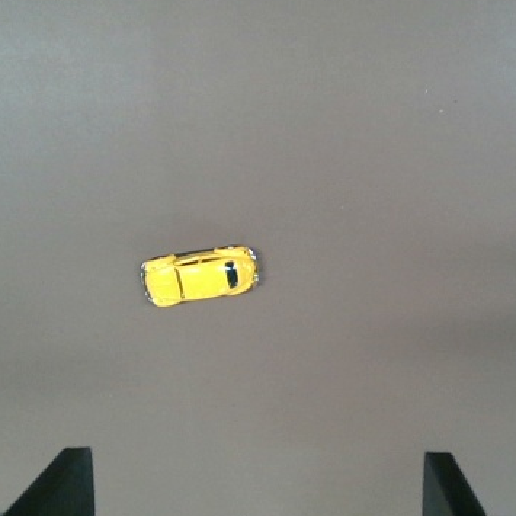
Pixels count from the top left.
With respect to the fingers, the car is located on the left.
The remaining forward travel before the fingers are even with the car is thirty-six centimetres.
